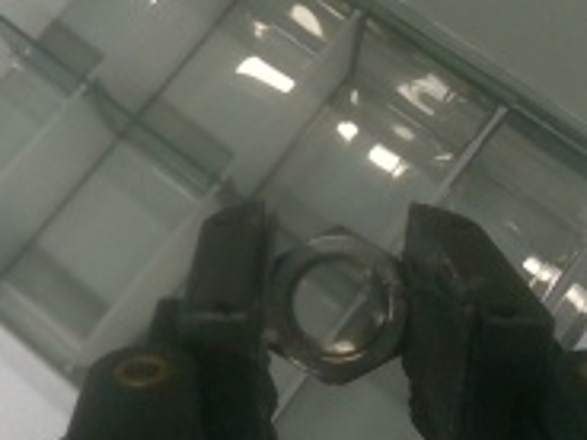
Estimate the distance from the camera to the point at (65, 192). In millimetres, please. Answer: That's 222 millimeters.
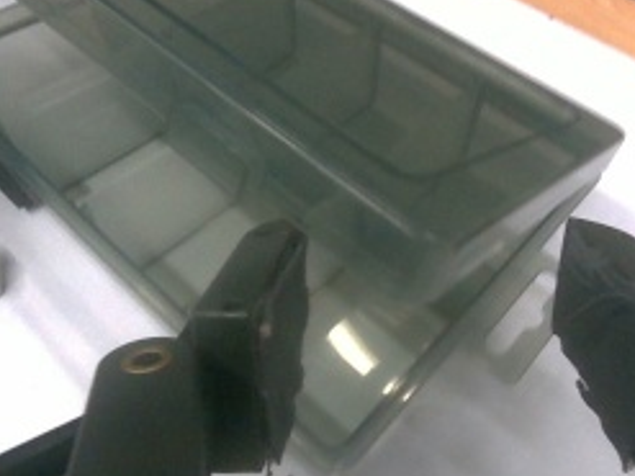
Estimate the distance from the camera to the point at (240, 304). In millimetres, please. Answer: That's 72 millimeters.
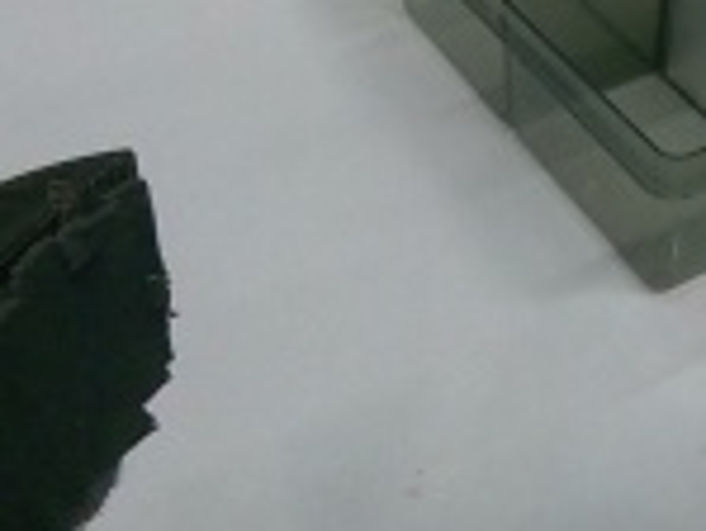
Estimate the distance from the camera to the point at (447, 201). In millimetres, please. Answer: That's 246 millimeters.
